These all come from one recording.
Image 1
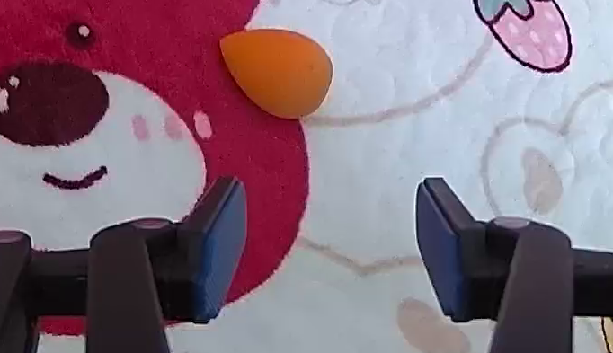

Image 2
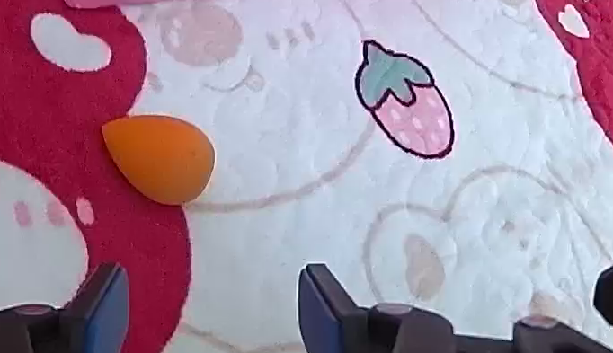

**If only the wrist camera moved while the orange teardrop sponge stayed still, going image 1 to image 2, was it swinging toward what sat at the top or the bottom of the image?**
the top

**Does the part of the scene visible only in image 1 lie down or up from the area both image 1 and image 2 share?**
down

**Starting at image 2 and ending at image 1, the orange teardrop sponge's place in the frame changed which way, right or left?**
right

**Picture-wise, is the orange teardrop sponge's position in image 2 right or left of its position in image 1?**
left

